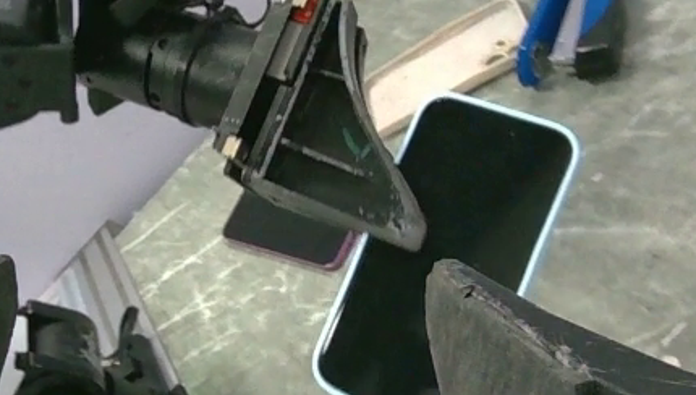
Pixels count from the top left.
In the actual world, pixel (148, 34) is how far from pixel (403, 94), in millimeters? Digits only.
310
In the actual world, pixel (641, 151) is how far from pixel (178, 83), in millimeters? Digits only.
295
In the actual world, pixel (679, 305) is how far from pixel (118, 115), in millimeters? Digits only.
561
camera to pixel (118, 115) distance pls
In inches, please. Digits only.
29.1
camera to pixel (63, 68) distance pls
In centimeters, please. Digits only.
32.5
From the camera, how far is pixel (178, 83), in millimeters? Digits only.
341
